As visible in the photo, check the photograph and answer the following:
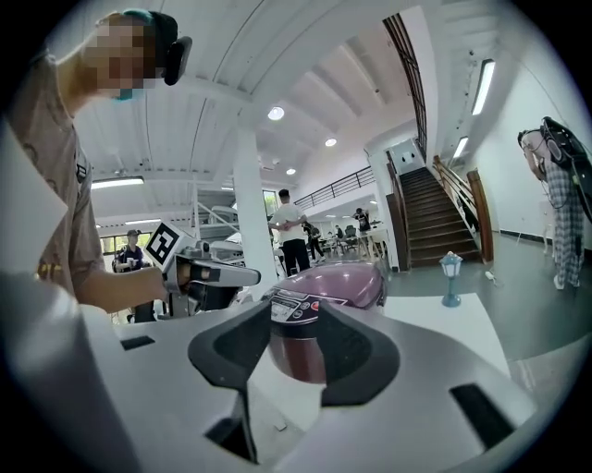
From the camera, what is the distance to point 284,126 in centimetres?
538.7

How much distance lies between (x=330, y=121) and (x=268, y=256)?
735.1 cm

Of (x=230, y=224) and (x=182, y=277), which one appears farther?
(x=230, y=224)

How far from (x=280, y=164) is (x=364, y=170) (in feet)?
15.53

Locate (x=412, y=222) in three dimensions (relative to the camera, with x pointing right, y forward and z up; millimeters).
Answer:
(2689, 2672, 271)

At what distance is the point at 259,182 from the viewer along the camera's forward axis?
1.57m

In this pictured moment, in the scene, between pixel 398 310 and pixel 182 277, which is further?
pixel 398 310

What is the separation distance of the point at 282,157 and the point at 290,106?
3.16m

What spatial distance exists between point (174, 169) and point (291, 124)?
5427 mm

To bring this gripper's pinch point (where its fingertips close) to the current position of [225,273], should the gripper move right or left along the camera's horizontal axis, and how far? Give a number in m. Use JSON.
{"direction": "left", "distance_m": 0.097}

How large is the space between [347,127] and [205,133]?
7464 mm

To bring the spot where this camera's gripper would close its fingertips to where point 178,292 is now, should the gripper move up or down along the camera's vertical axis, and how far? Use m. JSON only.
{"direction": "down", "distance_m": 0.038}

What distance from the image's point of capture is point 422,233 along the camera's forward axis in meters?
2.27

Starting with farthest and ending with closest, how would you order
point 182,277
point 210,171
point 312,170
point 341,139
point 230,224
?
1. point 312,170
2. point 341,139
3. point 210,171
4. point 230,224
5. point 182,277

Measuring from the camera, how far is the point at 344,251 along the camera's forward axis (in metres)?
5.99

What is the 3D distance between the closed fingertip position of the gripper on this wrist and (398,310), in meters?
0.59

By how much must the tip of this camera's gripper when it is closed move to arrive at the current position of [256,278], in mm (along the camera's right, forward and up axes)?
(-53, 101, -17)

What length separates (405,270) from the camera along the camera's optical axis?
1.96m

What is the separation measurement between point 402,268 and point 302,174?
25.509ft

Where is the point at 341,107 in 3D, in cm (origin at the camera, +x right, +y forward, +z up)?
(207.8, 483.0, 569.2)

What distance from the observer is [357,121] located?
5690 mm

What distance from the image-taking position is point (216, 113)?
1347 mm

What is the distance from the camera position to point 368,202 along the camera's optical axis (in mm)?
6786

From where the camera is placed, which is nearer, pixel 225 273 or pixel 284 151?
pixel 225 273

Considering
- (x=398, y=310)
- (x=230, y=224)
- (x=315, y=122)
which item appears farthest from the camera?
(x=315, y=122)

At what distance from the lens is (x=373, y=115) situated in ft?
16.53

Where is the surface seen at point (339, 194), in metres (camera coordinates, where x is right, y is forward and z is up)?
(2.315, 7.111, 2.107)
